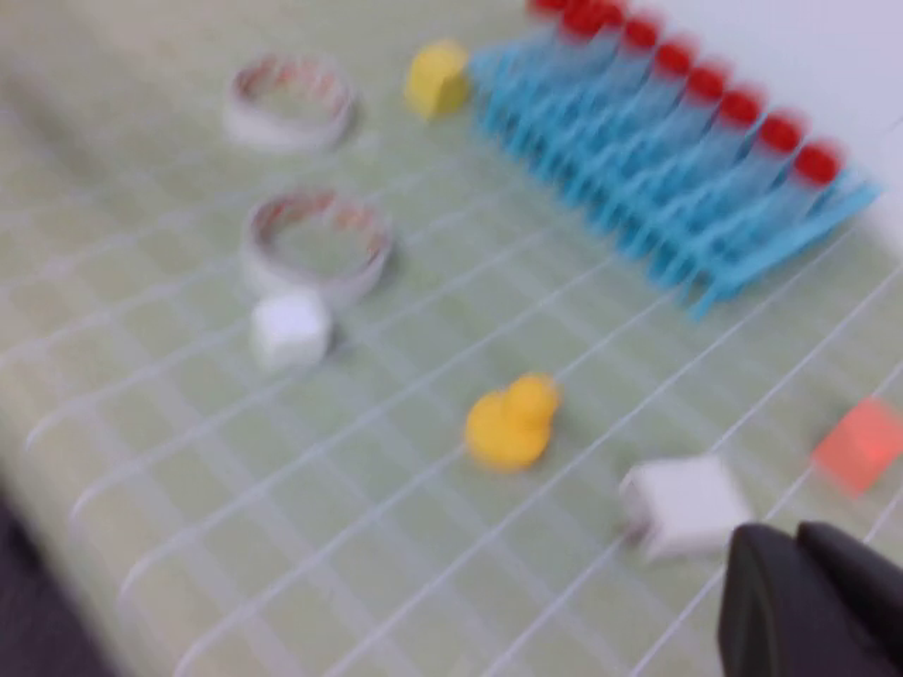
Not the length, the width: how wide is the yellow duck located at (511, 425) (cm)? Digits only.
4.7

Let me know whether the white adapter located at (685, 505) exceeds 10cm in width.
no

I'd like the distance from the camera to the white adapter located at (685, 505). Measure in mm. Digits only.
451

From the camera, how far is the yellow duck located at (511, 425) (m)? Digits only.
0.466

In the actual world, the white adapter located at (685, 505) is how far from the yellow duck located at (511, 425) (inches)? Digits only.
3.9

